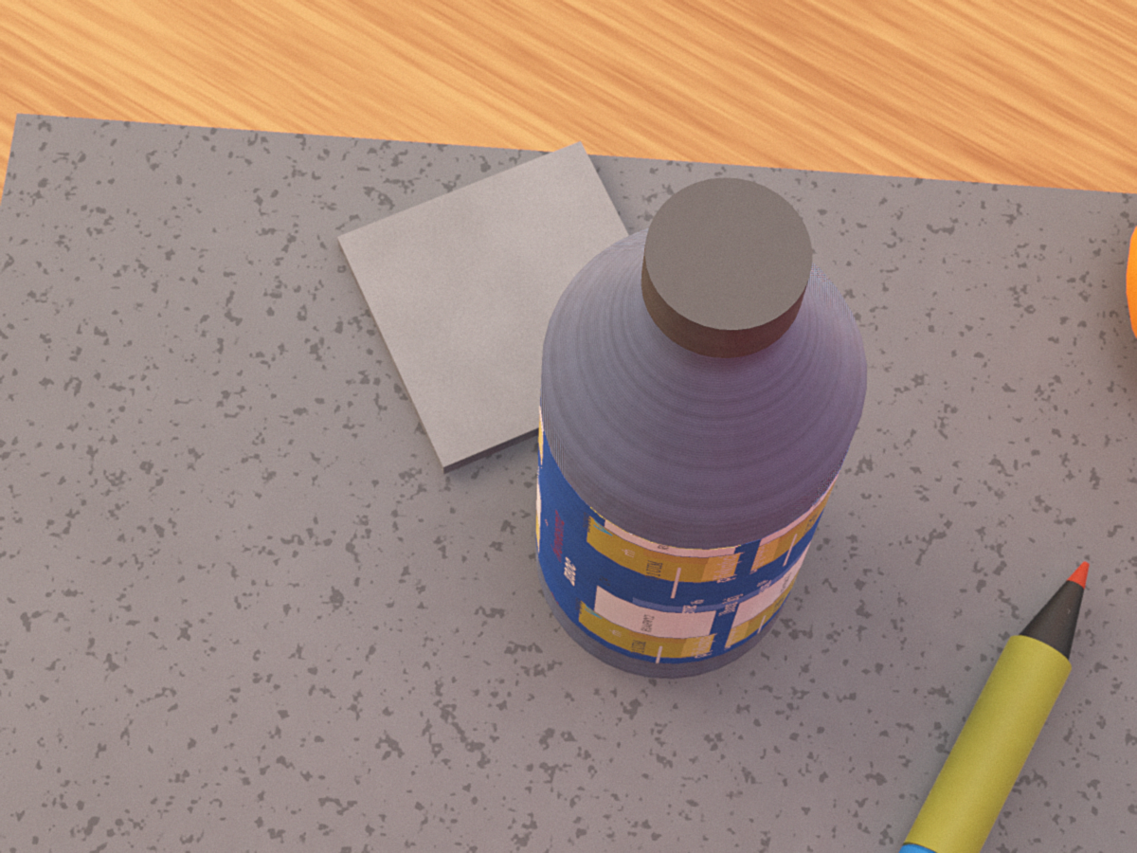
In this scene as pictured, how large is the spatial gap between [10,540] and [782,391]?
0.758 ft

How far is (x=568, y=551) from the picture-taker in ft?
1.61

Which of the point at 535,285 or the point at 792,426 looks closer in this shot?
the point at 792,426

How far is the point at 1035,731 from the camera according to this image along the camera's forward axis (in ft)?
1.75

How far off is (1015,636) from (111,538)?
0.23 meters

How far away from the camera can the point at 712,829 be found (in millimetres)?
535

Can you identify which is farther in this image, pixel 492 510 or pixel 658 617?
pixel 492 510

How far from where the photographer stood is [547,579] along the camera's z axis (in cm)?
53.7

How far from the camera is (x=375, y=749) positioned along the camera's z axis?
1.772 feet

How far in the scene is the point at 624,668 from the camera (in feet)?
1.79

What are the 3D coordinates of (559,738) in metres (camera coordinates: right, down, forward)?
(-0.002, 0.077, 0.542)

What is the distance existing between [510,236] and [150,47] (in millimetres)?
116

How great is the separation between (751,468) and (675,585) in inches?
2.19

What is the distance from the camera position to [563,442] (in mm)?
438

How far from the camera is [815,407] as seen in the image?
1.399 ft

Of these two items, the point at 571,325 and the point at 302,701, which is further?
the point at 302,701

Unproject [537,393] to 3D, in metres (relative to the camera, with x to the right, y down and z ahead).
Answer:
(-0.008, -0.008, 0.568)
